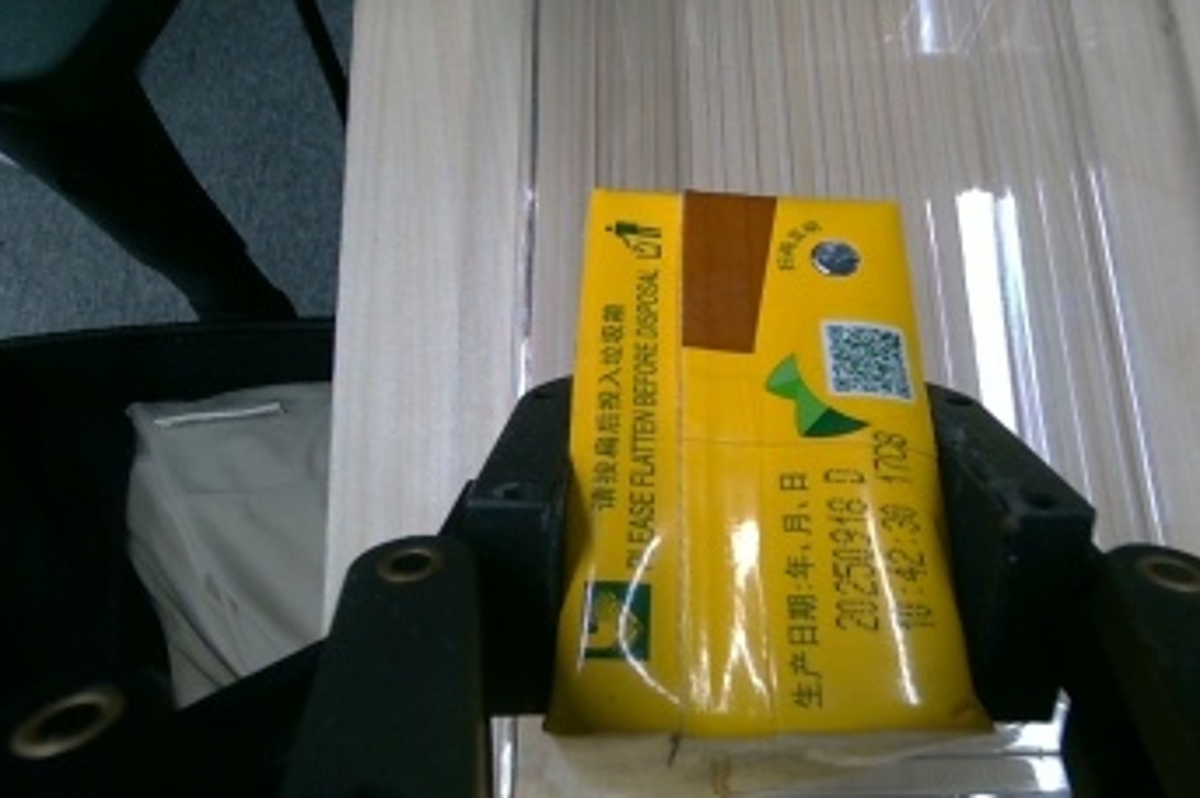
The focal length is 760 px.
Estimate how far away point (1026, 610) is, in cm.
6.2
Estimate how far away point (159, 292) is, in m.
0.907
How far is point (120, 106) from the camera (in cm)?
29.2
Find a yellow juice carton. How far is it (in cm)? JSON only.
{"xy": [757, 621], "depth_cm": 6.4}
